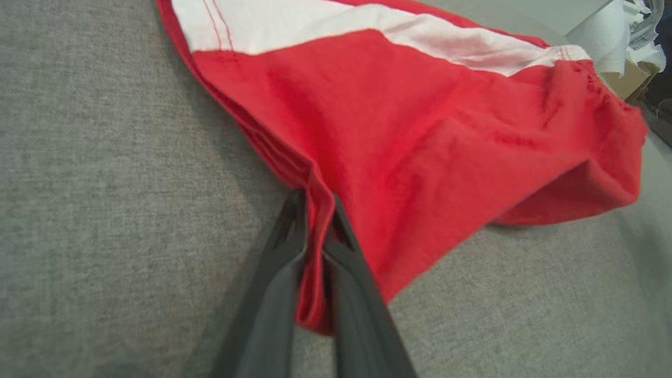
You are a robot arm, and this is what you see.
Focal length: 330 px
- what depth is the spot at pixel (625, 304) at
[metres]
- 0.214 m.
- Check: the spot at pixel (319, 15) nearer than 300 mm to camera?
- Yes.
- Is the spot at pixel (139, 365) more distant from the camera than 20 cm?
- No.
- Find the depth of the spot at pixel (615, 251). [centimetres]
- It's about 23.6 cm away.
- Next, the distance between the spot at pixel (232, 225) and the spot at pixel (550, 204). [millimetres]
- My estimate is 170 mm.
